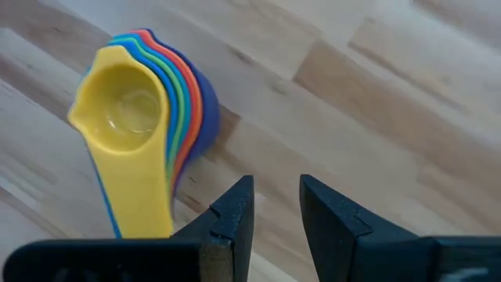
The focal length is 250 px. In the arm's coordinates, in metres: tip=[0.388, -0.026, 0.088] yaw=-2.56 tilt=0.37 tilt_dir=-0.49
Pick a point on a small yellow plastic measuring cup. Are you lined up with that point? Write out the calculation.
Small yellow plastic measuring cup: pixel (119, 112)
Going straight down, the gripper lands at: (290, 161)
Offset right in the picture ≈ -0.099 m
Offset up in the picture ≈ 0.034 m
Picture right, in the arm's axes = (cos(yaw), sin(yaw)) = (cos(-2.56), sin(-2.56)) = (-0.836, -0.549)
Picture up, in the arm's axes = (-sin(yaw), cos(yaw)) = (0.549, -0.836)
Move = offset right × picture right + offset up × picture up = -0.099 × (-0.836, -0.549) + 0.034 × (0.549, -0.836) = (0.101, 0.026) m
Goal = tip + move = (0.388, -0.026) + (0.101, 0.026) = (0.489, 0.000) m
Distance to move = √(0.101² + 0.026²) = 0.104 m
Lined up (within 0.02 m)? 0.104 ≥ 0.02, so no
